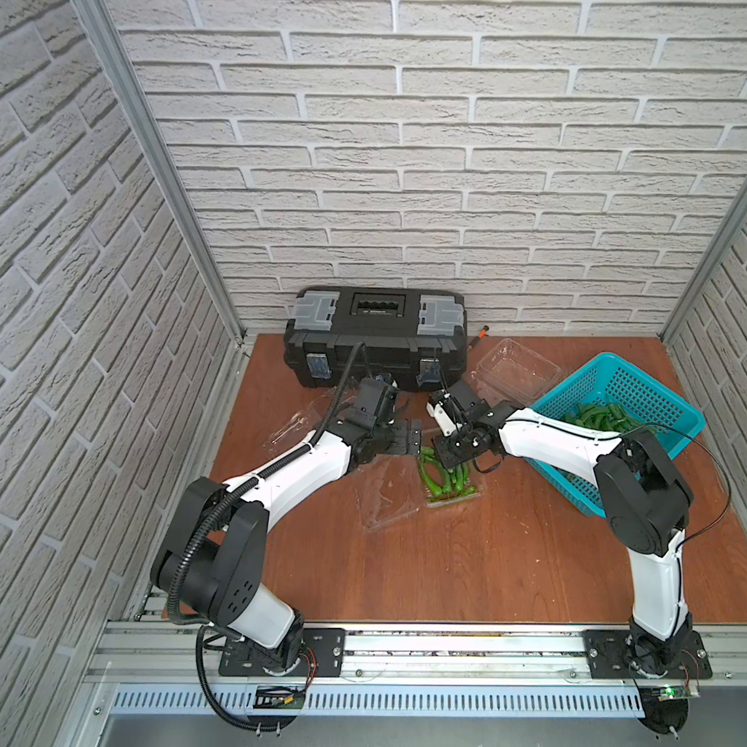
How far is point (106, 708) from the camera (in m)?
0.710
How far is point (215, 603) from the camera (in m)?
0.438
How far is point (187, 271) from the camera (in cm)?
102.5
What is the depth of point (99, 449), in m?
0.753
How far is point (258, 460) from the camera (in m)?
0.984
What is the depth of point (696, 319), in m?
1.157
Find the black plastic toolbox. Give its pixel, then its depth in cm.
(335, 333), 98.8 cm
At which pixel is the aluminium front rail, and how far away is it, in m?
(375, 655), 0.767 m
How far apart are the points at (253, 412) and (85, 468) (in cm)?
38.5
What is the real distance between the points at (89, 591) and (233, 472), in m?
0.309
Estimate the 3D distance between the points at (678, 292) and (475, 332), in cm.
53.1
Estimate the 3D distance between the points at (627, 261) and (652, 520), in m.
0.769
